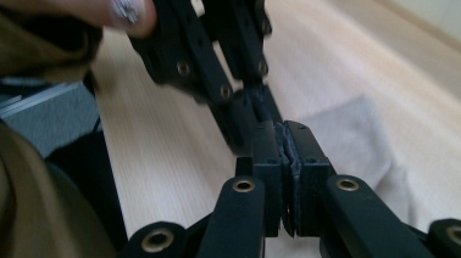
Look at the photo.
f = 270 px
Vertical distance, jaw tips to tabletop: 6 centimetres.
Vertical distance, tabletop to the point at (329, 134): 0 centimetres.
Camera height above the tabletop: 16 centimetres.
